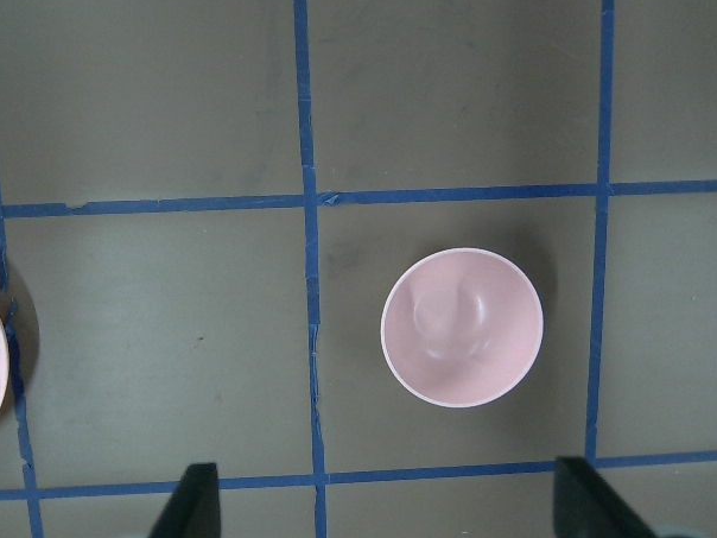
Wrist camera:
Query: Along the approach direction, how far must the gripper still advance to reach the bowl at (462, 317)? Say it as you would aloud.
Result: twenty-nine centimetres
Query: Please report the left/right offset of the bowl at (462, 317) from the gripper. Say it as you would aloud.
Result: right by eight centimetres
